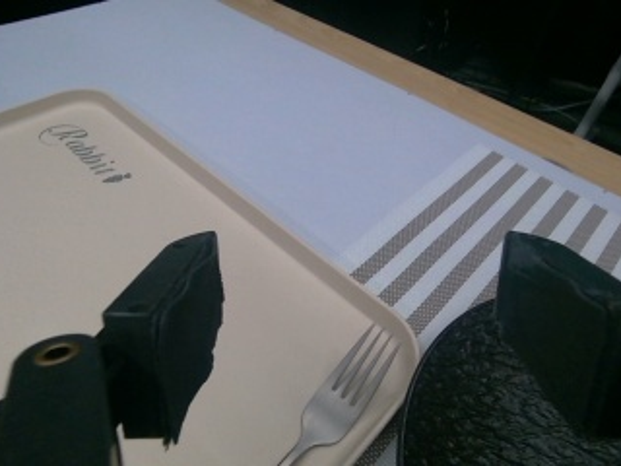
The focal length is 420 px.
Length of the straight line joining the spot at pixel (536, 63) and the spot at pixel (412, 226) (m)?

About 1.576 meters apart.

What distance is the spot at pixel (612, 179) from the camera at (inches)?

Somewhere near 14.2 inches.

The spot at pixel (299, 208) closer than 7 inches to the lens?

nope

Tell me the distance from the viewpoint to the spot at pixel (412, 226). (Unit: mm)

The spot at pixel (412, 226) sits about 301 millimeters away.

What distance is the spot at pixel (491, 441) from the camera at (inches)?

7.6 inches.

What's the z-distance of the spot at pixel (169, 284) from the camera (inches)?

2.9 inches, roughly.

